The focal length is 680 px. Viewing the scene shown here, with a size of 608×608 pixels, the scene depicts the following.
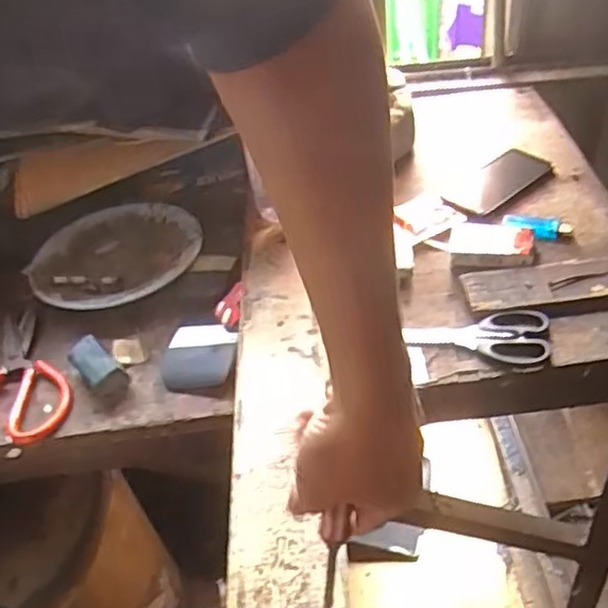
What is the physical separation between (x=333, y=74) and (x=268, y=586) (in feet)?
1.270

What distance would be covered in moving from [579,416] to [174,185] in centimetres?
98.2

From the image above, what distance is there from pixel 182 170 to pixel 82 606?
0.660 m

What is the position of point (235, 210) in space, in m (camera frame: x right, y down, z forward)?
(-0.086, -0.124, 0.915)

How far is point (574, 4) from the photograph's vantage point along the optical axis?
1106mm

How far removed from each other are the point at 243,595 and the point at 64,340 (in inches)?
14.44

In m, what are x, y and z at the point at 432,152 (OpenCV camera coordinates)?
(0.184, -0.213, 0.935)

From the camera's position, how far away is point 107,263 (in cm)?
83.6

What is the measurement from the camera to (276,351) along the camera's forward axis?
2.163ft

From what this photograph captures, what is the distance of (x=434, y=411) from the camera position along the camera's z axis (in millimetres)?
663

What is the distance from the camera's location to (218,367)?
67.9 cm

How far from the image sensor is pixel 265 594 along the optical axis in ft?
1.627

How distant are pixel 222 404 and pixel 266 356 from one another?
6.2 cm

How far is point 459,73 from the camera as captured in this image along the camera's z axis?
1084 millimetres

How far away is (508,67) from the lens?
108.6 centimetres

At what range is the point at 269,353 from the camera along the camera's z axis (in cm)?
65.8

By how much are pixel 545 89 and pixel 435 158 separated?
38.4cm

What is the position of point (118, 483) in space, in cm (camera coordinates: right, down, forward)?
(-27.5, 27.3, 107.0)
